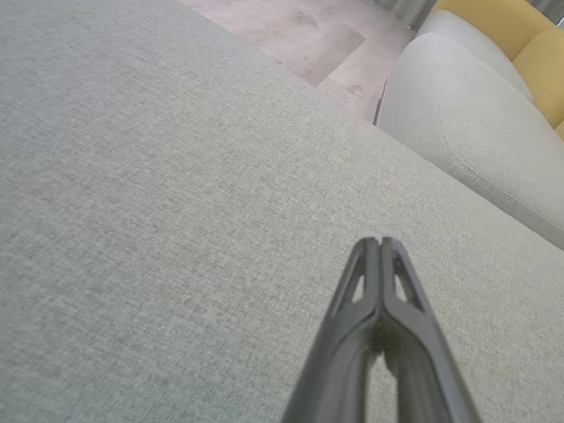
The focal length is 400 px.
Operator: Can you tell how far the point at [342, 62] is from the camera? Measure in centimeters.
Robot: Around 170.9 centimeters.
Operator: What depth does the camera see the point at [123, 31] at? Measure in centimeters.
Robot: Roughly 31.6 centimeters from the viewpoint.
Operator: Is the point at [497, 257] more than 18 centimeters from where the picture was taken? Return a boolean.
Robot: True
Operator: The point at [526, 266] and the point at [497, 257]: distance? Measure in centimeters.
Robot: I get 4.1 centimeters.
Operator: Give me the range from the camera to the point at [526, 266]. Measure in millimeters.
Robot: The point at [526, 266] sits about 312 millimeters away.
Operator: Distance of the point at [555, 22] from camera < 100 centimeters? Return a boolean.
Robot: False
